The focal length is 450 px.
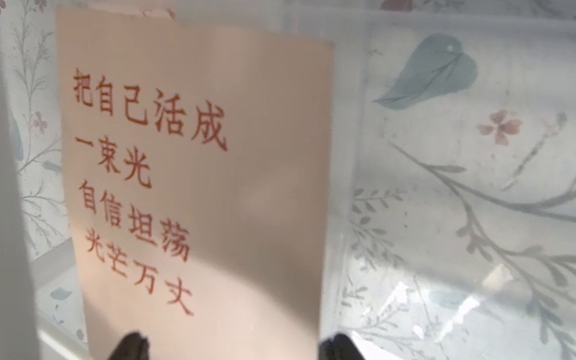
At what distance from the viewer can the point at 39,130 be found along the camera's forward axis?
0.274m

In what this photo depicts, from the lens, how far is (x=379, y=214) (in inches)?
7.13

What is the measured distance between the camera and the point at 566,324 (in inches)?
6.47

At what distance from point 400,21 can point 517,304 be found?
0.320ft

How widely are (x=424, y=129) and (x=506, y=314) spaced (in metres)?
0.065

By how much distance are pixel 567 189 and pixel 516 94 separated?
1.20 inches

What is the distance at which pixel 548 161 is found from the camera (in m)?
0.148

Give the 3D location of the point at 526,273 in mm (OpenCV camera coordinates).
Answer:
(77, 27, 164)

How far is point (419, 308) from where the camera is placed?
18.8cm

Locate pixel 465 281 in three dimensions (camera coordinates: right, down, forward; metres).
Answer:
(0.061, 0.032, 0.175)

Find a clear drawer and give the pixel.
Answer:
(520, 22)

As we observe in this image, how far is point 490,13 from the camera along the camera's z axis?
0.139 metres

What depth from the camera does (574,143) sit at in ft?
0.468

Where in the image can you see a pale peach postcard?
(200, 183)

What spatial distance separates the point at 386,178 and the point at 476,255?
0.124 feet

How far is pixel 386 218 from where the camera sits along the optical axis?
0.591ft
